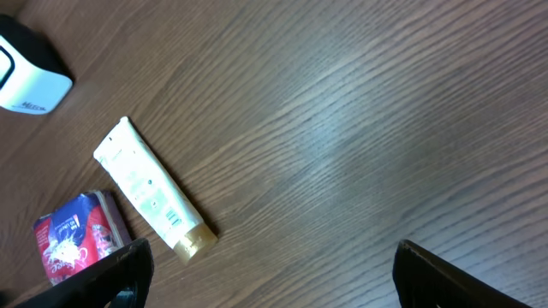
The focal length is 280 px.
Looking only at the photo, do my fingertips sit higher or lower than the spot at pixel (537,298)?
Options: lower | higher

higher

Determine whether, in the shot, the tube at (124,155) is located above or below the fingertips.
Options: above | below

above

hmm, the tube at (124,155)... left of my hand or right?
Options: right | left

left

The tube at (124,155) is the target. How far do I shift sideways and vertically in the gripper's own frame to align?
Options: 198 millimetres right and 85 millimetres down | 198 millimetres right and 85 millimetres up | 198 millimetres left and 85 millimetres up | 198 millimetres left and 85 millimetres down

198 millimetres left and 85 millimetres down

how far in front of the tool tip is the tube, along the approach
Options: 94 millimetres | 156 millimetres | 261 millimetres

261 millimetres

